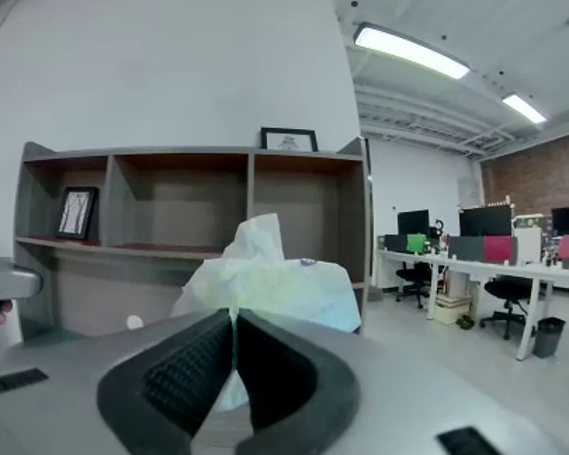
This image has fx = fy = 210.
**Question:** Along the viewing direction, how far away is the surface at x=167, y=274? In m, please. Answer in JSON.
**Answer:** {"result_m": 0.486}

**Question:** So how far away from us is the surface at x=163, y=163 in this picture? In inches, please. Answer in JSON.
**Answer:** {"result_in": 17.0}

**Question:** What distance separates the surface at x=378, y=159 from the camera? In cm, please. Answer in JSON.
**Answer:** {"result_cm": 357.2}

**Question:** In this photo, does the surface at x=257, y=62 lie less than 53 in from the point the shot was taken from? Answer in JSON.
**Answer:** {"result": true}

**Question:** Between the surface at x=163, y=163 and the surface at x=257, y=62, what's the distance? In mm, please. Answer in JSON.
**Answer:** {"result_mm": 435}

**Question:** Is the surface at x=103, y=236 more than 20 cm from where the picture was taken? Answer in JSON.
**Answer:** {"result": true}

